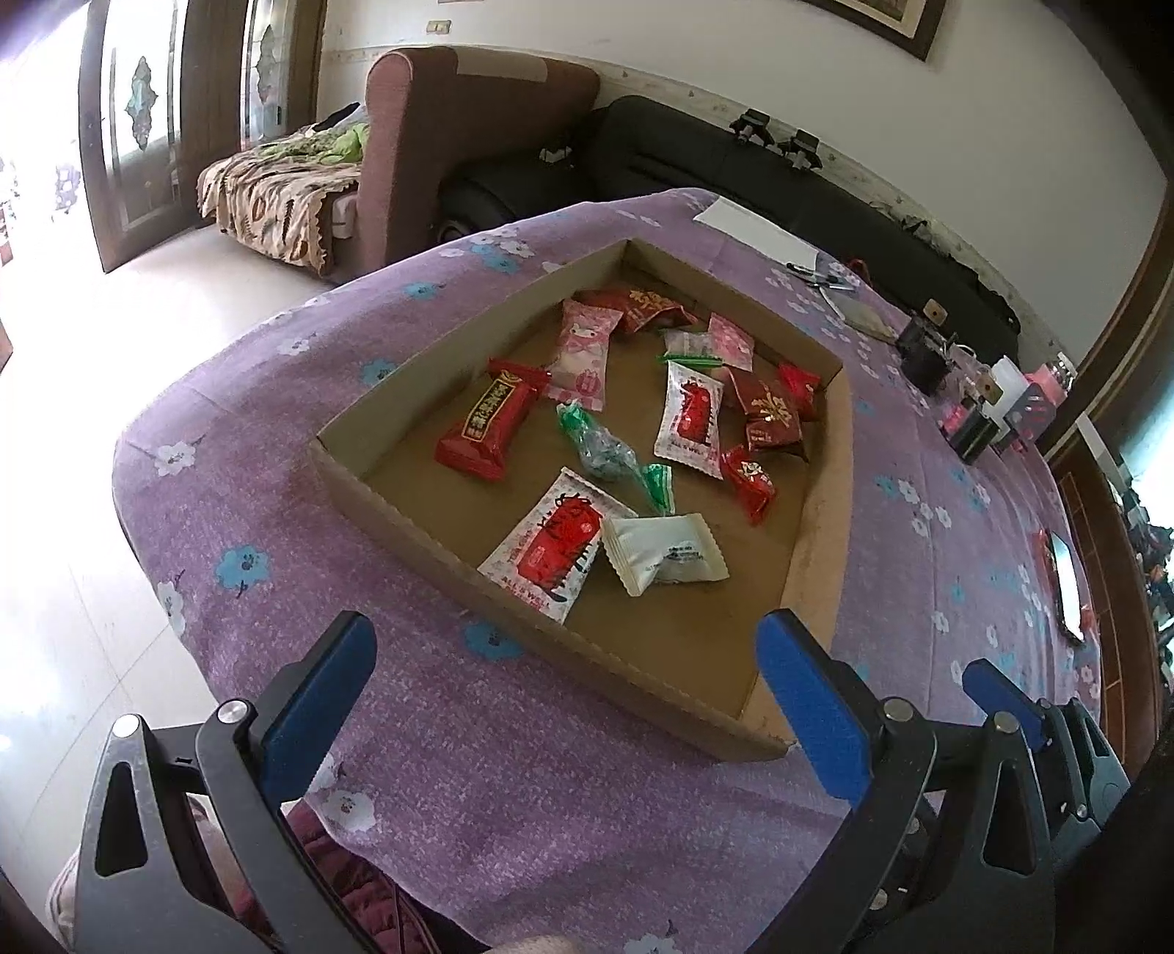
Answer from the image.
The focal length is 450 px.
Tell me how wide the white packet is.

Roughly 2.9 centimeters

What's farther from the viewpoint: the purple flowered tablecloth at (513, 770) or the shallow brown cardboard tray?

The shallow brown cardboard tray

How far from the camera would you say the white packet is?

Roughly 17.3 centimeters

